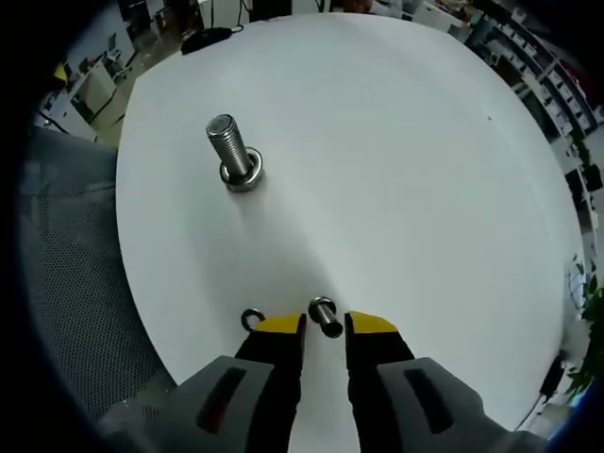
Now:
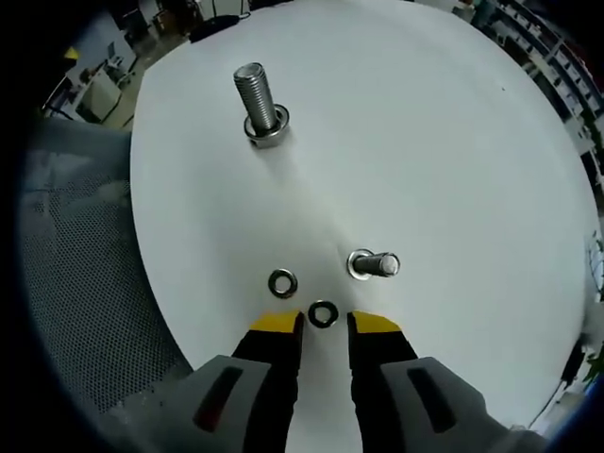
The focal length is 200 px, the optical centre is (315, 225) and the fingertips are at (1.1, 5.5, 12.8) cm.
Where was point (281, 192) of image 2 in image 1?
[257, 237]
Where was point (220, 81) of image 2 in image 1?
[205, 106]
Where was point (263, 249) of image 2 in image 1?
[239, 285]
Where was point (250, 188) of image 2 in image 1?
[226, 230]
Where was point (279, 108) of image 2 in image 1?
[254, 152]
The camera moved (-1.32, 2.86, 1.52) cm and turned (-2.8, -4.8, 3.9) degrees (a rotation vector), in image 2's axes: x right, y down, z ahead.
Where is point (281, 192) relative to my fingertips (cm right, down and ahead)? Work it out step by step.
In image 1: (257, 237)
Lens distortion: small
With the camera's turn undone = (257, 237) rotated by (2.8, 4.8, -3.9) degrees = (275, 230)
Parallax in y = 230 - 192 = 38 px
Pixels from centre = 230 - 225 = 5 px
Depth = (focal length * move down - pixels from centre * move ahead) / parallax = (200 * 2.86 - 5 * 1.52) / 38 = (572 - 7.6) / 38 = 564.4 / 38 = 14.9 cm
Right of the camera ~ -2.6 cm
Down from the camera ~ -2.6 cm
Offset = (right, down, depth) - fingertips = (-2.6, -2.6, 14.9) - (1.1, 5.5, 12.8) = (-3.7, -8.1, 2.1) cm
Between the fingers? no
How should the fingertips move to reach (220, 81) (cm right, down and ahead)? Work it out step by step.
In image 1: (205, 106)
Lens distortion: too large to triangulate
Depth by eye ~ 17.3 cm
Right of the camera ~ -11.5 cm
Down from the camera ~ -17.3 cm
Offset = (right, down, depth) - fingertips = (-11.5, -17.3, 17.3) - (1.1, 5.5, 12.8) = (-12.6, -22.8, 4.5) cm
Between the fingers? no
